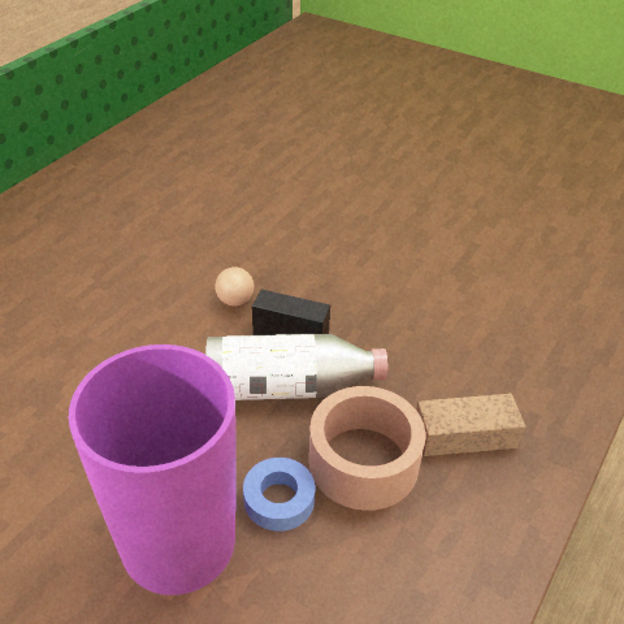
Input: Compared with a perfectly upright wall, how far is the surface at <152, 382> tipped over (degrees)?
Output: 2 deg
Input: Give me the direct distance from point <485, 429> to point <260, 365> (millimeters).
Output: 211 mm
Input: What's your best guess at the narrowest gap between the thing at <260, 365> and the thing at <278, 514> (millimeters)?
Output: 67 mm
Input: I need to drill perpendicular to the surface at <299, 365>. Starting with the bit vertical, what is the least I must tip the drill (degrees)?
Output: 42 deg
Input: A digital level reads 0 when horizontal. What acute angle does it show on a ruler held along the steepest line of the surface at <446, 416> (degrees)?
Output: 0 deg
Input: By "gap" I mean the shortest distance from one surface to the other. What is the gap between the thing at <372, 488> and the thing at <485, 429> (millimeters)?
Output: 6 mm
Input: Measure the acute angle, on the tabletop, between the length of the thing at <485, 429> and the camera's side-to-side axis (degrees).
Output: 8 deg
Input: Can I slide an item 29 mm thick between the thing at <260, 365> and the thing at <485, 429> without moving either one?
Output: yes
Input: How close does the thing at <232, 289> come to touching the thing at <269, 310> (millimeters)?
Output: 22 mm
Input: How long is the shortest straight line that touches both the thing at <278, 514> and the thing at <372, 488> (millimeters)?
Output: 5 mm
